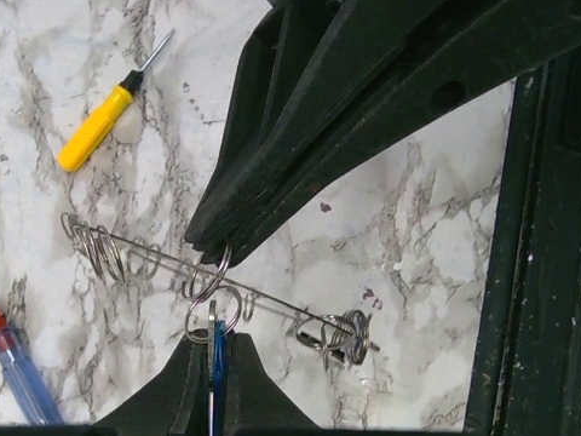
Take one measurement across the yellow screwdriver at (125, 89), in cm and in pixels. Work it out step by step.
Real span ≈ 15.2 cm
Endpoints: (63, 168), (173, 31)
Apparent span = sqrt((173 - 63)^2 + (168 - 31)^2) = 176 px
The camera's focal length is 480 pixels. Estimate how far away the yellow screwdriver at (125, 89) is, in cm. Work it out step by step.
Distance = focal length * real span / apparent span = 480 * 15.2 / 176 = 41.5 cm
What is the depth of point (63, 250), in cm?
39.6
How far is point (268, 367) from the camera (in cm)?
38.5
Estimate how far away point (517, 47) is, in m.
0.110
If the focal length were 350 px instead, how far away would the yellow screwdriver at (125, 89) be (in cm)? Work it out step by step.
Distance = focal length * real span / apparent span = 350 * 15.2 / 176 = 30.2 cm
